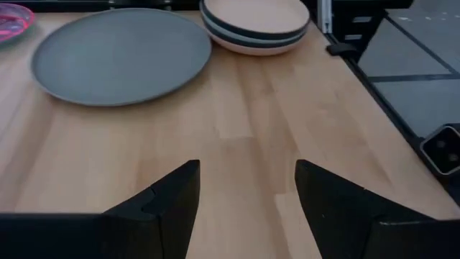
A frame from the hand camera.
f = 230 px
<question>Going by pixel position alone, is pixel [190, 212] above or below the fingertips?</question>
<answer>In the shot, pixel [190, 212] is below the fingertips.</answer>
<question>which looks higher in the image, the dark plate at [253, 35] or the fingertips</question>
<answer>In the image, the dark plate at [253, 35] appears higher than the fingertips.</answer>
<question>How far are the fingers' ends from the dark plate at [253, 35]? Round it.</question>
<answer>The dark plate at [253, 35] lies roughly 12 in from the fingertips.</answer>
